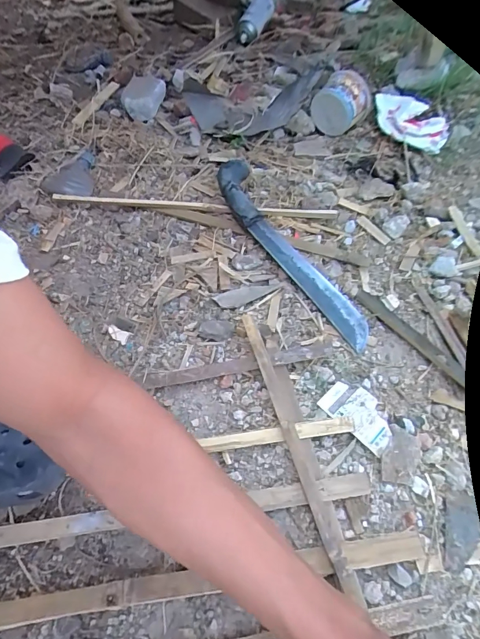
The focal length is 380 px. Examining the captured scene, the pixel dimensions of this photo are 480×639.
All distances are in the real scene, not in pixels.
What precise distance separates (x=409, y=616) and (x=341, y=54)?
1096mm

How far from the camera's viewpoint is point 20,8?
1.139m

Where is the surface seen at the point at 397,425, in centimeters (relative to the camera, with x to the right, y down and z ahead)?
(18.0, 12.1, 44.0)

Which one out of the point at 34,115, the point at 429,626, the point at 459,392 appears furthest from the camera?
the point at 34,115

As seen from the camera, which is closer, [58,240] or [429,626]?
[429,626]

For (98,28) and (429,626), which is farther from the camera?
(98,28)

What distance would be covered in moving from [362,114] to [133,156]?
0.466m

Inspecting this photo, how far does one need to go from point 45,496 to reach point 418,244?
0.613 meters

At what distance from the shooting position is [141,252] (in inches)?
24.63

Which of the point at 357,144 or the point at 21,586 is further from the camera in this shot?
the point at 357,144

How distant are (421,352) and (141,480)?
15.23 inches

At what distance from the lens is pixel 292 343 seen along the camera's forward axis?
519 mm

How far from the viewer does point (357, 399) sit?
461 mm

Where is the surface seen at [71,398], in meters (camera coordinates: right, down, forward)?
(-0.104, 0.049, 0.237)

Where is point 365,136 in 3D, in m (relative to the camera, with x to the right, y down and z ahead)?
(0.259, -0.378, 0.792)

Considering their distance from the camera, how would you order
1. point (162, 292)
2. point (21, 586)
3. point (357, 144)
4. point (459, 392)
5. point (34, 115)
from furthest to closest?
1. point (34, 115)
2. point (357, 144)
3. point (162, 292)
4. point (459, 392)
5. point (21, 586)

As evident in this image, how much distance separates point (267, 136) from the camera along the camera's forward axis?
801 millimetres

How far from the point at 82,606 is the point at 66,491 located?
4.54 inches

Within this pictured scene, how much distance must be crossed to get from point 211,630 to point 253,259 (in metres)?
0.453

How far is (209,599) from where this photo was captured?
1.179 feet

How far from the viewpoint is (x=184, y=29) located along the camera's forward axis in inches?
40.04

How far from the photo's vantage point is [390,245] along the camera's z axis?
2.009 ft

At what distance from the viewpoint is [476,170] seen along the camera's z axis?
0.696 meters
